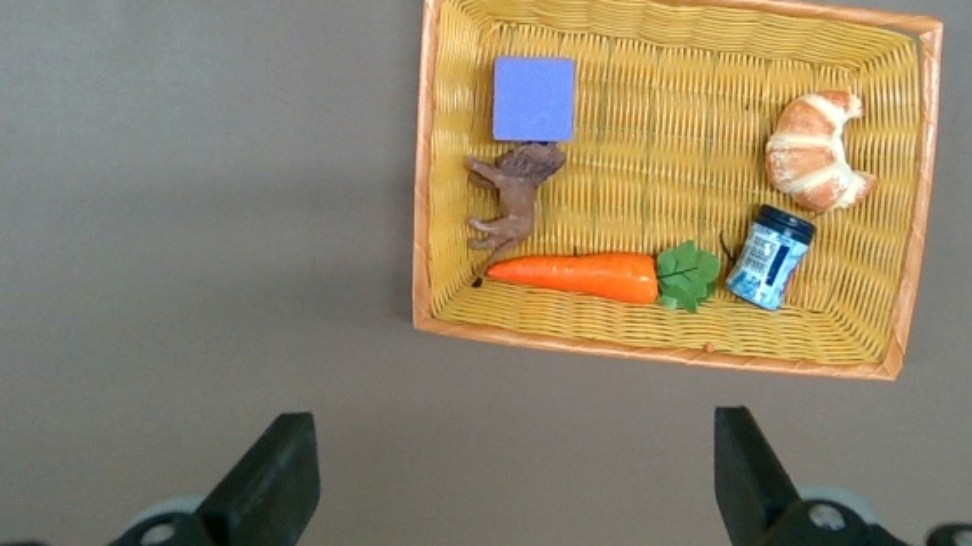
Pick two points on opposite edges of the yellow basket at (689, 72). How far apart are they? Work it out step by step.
True size ≈ 39.5 cm
Opposite edges: (418, 148), (928, 201)
Size in the image = sqrt((928 - 418)^2 + (201 - 148)^2) = 513 px
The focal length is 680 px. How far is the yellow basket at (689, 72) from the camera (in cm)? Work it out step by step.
Depth = focal length * true size / size in the image = 680 * 39.5 / 513 = 52.4 cm
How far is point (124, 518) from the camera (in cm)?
60.5
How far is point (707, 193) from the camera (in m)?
0.580
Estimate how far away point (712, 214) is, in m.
0.581
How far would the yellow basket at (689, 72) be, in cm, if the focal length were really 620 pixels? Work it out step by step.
Depth = focal length * true size / size in the image = 620 * 39.5 / 513 = 47.7 cm
